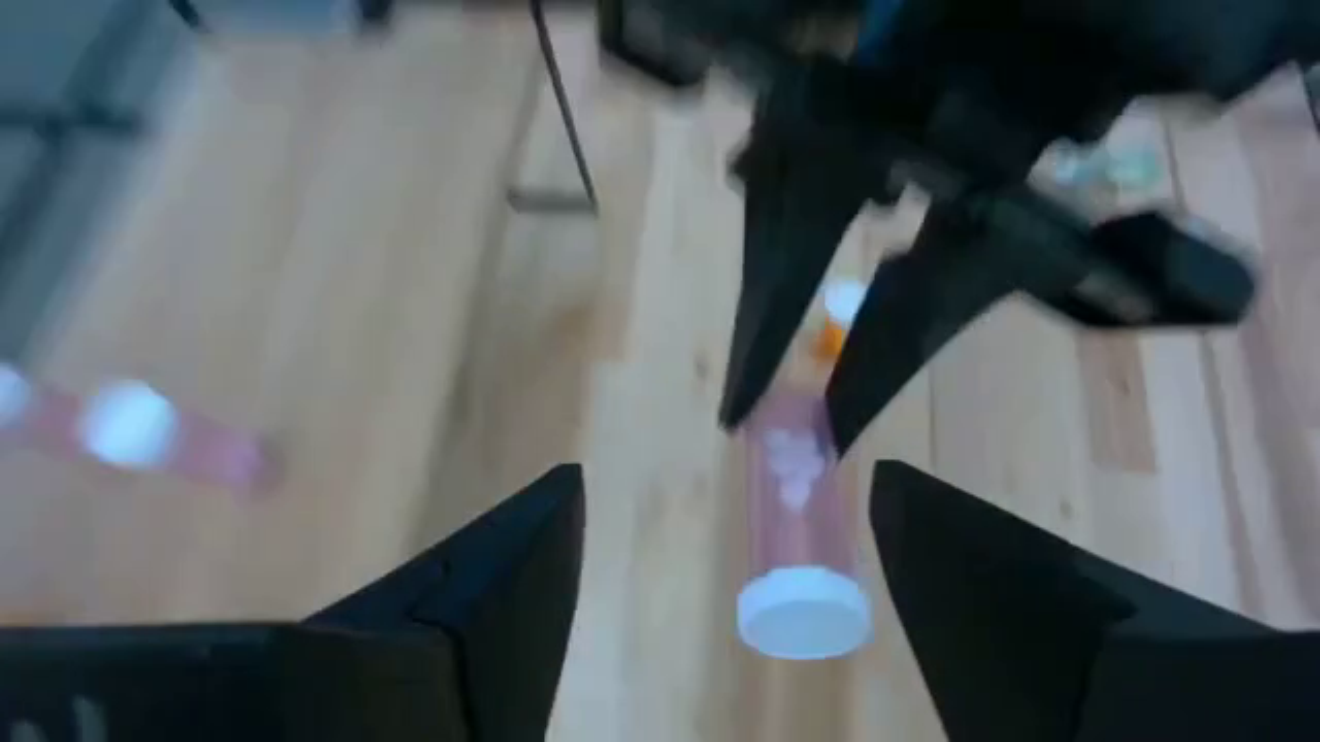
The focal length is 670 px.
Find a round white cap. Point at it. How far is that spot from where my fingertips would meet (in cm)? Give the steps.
Where the fingertips would meet: pixel (728, 494), depth ~ 11.0 cm
Round white cap: pixel (130, 419), depth ~ 22.2 cm
Ahead = object depth - fingertip depth = 22.2 - 11.0 = 11.2 cm
Right of the fingertips ~ -19.0 cm
Down from the fingertips ~ -0.5 cm
Straight-line distance = sqrt(ahead**2 + right**2 + down**2) = sqrt(11.2**2 + (-19.0)**2 + (-0.5)**2) = 22.1 cm
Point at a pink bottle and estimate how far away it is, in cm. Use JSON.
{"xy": [805, 604], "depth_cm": 13.5}
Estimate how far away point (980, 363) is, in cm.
43.0
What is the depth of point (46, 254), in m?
1.461
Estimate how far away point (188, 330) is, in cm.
30.4
